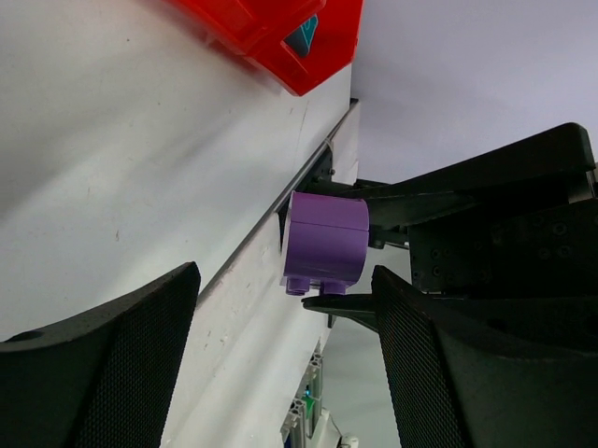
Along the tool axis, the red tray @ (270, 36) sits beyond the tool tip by 0.18 m.
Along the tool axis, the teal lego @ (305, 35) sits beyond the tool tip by 0.24 m.
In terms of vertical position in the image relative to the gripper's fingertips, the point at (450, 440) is further down.
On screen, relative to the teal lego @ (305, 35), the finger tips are lower.
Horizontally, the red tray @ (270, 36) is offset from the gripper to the left.
